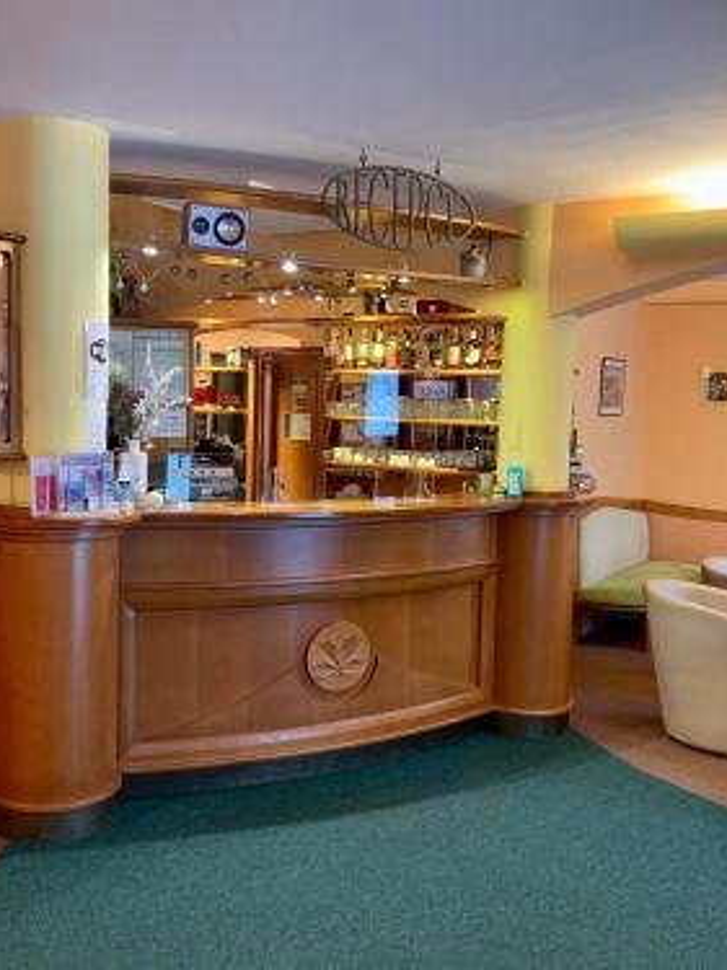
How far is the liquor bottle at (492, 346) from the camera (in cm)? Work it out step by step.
Endpoints: (497, 323), (494, 368)
True span ≈ 28.7 cm
Apparent span = sqrt((497 - 494)^2 + (368 - 323)^2) = 45 px
Focal length ≈ 1030 px
Depth = focal length * true span / apparent span = 1030 * 28.7 / 45 = 656.9 cm
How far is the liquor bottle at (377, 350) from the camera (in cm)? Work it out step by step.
Endpoints: (378, 331), (376, 368)
True span ≈ 25.7 cm
Apparent span = sqrt((378 - 376)^2 + (368 - 331)^2) = 37 px
Depth = focal length * true span / apparent span = 1030 * 25.7 / 37 = 715.4 cm
